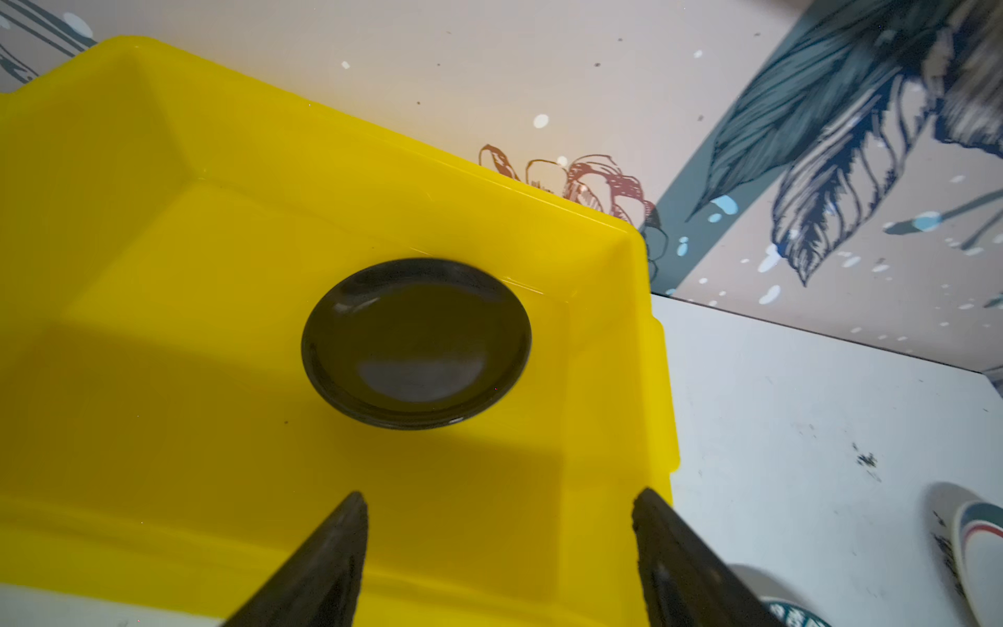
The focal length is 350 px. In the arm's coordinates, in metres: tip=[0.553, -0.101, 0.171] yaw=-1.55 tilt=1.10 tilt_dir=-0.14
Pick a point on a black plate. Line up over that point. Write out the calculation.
Black plate: at (416, 336)
Where the gripper would land: (421, 545)
Gap right in the picture ≈ -0.020 m
Gap up in the picture ≈ 0.122 m
Picture right, in the arm's axes = (cos(yaw), sin(yaw)) = (cos(-1.55), sin(-1.55)) = (0.021, -1.000)
Picture up, in the arm's axes = (-sin(yaw), cos(yaw)) = (1.000, 0.021)
Move = gap right * picture right + gap up * picture up = -0.020 * (0.021, -1.000) + 0.122 * (1.000, 0.021) = (0.122, 0.023) m
New position = tip + move = (0.553, -0.101) + (0.122, 0.023) = (0.675, -0.078) m
Length of the move = sqrt(0.122^2 + 0.023^2) = 0.124 m
Already lined up (within 0.02 m)? 0.124 >= 0.02, so no
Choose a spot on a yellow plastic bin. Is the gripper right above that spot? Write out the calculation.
Yellow plastic bin: at (196, 197)
Where the gripper would land: (421, 545)
Gap right in the picture ≈ -0.201 m
Gap up in the picture ≈ 0.213 m
Picture right, in the arm's axes = (cos(yaw), sin(yaw)) = (cos(-1.55), sin(-1.55)) = (0.021, -1.000)
Picture up, in the arm's axes = (-sin(yaw), cos(yaw)) = (1.000, 0.021)
Move = gap right * picture right + gap up * picture up = -0.201 * (0.021, -1.000) + 0.213 * (1.000, 0.021) = (0.209, 0.205) m
New position = tip + move = (0.553, -0.101) + (0.209, 0.205) = (0.762, 0.104) m
Length of the move = sqrt(0.209^2 + 0.205^2) = 0.293 m
Lined up (within 0.02 m)? 0.293 >= 0.02, so no
